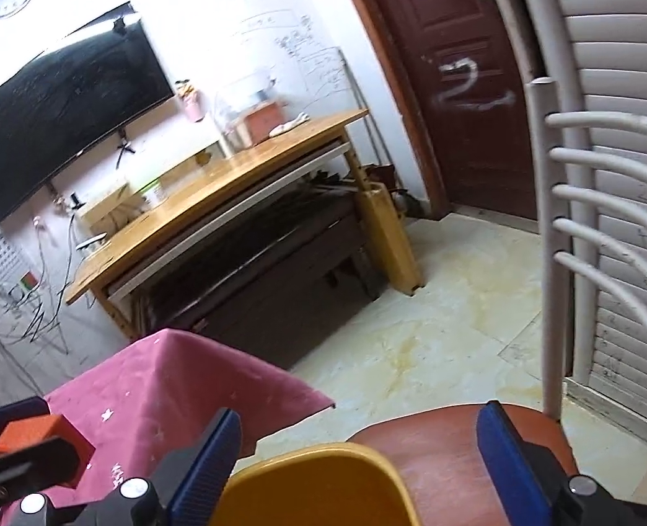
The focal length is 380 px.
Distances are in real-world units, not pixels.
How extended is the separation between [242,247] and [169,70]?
0.947 metres

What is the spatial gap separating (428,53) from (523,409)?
153.9 cm

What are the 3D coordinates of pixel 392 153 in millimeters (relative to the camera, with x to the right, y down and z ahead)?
(372, -616, 2036)

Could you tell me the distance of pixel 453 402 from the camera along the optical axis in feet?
3.315

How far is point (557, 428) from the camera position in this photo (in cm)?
42.0

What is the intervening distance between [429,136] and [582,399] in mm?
1444

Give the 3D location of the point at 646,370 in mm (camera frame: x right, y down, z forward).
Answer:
(653, 195, 540)

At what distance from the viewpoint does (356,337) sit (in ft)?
4.743

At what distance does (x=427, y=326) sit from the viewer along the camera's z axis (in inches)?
52.22

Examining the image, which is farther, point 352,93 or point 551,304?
point 352,93

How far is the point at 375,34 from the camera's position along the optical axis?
1.558m

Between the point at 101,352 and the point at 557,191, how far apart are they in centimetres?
192.0

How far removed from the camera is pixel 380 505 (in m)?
0.317

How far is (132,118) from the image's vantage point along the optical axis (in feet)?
4.696

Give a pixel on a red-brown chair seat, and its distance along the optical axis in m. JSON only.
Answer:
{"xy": [478, 486], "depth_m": 0.390}

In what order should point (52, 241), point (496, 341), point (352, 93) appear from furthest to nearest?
point (352, 93), point (52, 241), point (496, 341)

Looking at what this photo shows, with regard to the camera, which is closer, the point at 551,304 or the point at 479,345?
the point at 551,304

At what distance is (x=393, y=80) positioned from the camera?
1664mm

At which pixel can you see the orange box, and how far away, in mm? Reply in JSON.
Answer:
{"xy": [37, 428], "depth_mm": 121}
